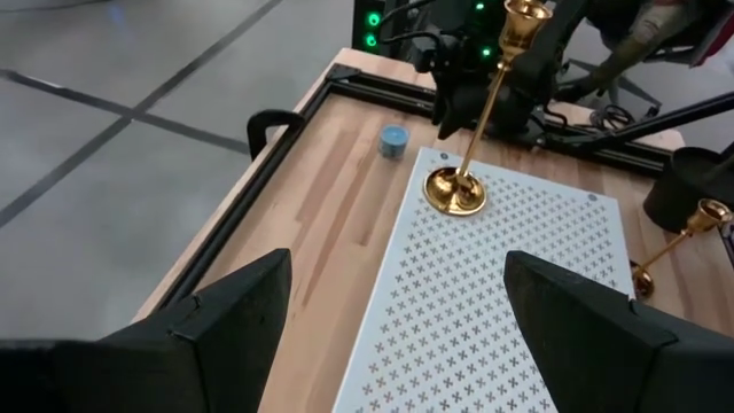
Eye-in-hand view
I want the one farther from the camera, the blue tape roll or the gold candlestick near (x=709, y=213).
the blue tape roll

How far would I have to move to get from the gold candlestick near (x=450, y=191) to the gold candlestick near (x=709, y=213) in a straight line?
roughly 12.4 inches

